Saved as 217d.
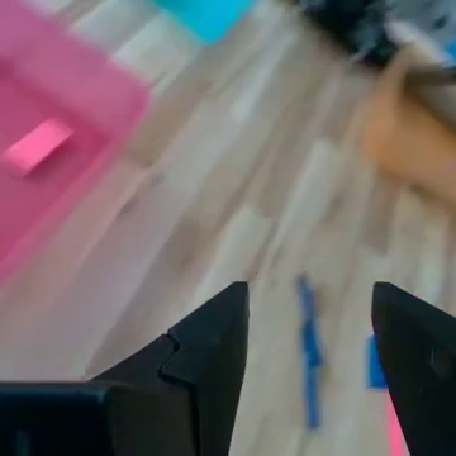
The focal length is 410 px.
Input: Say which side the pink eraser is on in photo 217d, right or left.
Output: left
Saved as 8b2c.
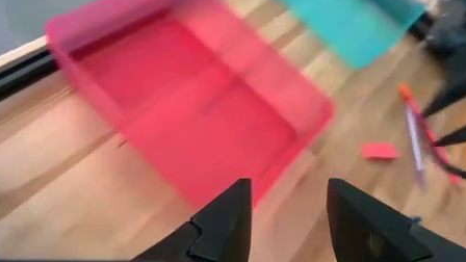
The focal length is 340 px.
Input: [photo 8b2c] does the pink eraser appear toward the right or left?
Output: right
